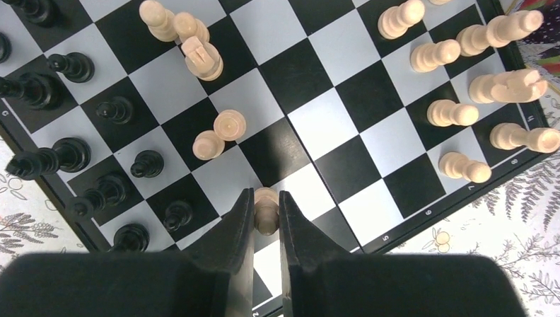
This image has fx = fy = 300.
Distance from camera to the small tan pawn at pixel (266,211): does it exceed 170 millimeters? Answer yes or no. No.
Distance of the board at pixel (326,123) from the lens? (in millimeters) Roughly 179 millimeters.
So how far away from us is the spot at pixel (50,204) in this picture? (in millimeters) 186 millimeters or so.
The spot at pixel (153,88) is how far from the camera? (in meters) It's about 0.166 meters away.
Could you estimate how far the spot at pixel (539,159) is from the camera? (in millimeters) Looks like 196 millimeters.
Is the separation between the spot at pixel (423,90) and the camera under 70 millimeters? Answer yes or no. No.
